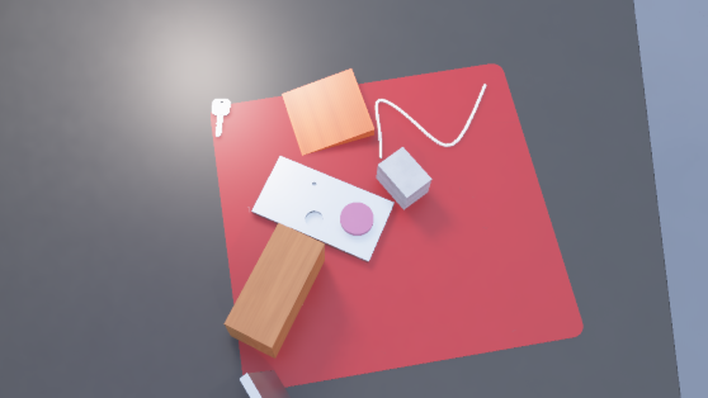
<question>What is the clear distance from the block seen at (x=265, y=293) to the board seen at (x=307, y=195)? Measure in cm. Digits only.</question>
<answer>1.7</answer>
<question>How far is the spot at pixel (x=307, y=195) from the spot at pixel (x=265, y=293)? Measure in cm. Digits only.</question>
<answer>15.8</answer>
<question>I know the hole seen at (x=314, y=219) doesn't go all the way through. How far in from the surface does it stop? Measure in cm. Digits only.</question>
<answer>0.6</answer>
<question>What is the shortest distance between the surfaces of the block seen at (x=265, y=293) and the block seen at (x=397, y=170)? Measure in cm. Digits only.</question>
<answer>11.9</answer>
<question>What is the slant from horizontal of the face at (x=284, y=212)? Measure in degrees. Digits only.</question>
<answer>0</answer>
